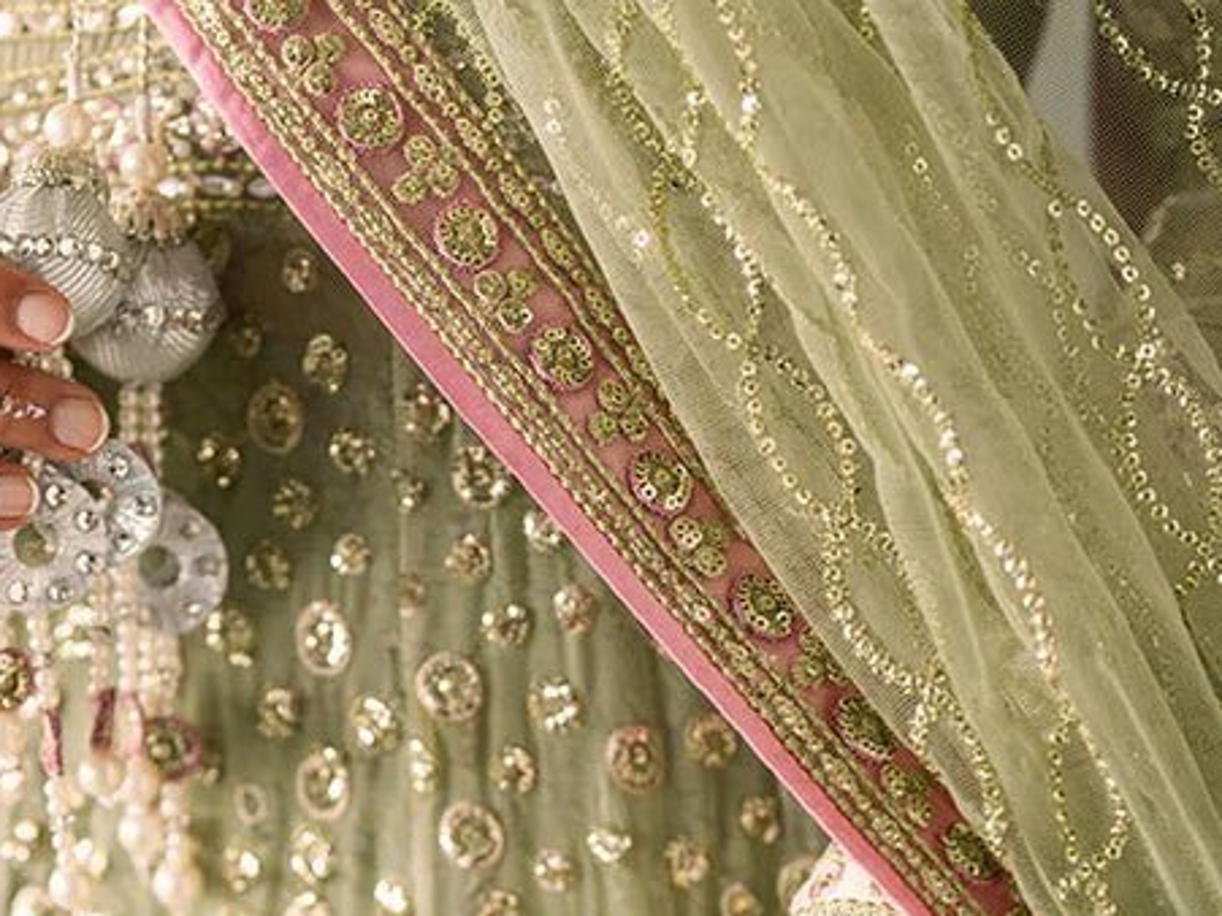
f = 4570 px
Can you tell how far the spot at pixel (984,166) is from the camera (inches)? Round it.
32
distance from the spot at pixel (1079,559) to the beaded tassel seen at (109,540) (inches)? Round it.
8
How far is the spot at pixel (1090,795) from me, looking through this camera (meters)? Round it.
0.83
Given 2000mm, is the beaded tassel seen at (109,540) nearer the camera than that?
Yep
